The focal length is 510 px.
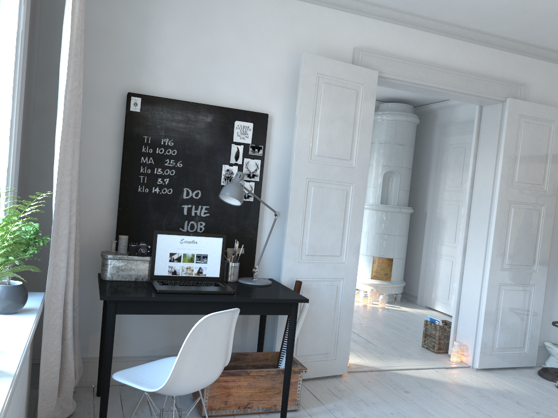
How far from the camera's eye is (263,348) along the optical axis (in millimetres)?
3741

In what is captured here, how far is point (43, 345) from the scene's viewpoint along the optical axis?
243 centimetres

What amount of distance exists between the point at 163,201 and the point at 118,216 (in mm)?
298

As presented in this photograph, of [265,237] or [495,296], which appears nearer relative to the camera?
[265,237]

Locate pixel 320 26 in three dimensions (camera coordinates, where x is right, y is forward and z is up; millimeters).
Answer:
(306, 3739, 1334)

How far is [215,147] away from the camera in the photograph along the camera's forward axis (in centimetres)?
347

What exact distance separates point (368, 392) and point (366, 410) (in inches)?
12.8

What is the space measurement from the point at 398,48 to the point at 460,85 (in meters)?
0.63

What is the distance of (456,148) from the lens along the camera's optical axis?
662 centimetres

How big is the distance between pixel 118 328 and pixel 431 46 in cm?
318

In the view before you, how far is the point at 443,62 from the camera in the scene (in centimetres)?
413

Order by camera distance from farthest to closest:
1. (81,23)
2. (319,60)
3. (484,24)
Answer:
(484,24), (319,60), (81,23)

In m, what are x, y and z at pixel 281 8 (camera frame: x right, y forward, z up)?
(0.02, 3.63, 1.41)

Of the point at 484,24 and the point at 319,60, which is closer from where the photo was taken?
the point at 319,60

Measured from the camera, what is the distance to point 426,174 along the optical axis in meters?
7.26

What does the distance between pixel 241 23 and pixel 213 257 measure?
5.34 feet

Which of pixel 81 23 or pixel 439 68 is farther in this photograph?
pixel 439 68

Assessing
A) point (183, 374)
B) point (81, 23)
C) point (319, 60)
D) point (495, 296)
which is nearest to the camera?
point (183, 374)

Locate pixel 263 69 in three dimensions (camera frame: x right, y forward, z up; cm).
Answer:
(-11, 361, 98)

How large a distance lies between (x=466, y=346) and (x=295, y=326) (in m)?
2.25

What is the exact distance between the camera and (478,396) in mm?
3756

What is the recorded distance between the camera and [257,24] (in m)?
3.57

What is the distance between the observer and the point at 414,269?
7.34 meters
